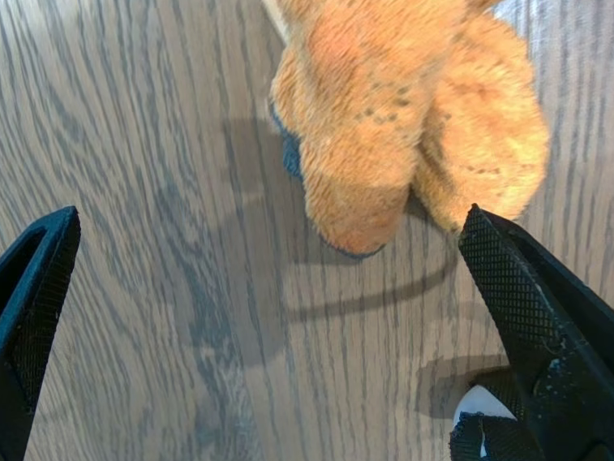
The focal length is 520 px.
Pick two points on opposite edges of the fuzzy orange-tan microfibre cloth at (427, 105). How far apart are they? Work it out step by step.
True size ~ 8.2 cm
Edge pixels: (272, 105), (537, 105)
Size in the image = 537 - 272 = 265 px
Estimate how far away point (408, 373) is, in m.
0.239
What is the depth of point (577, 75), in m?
0.184
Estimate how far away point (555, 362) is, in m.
0.086
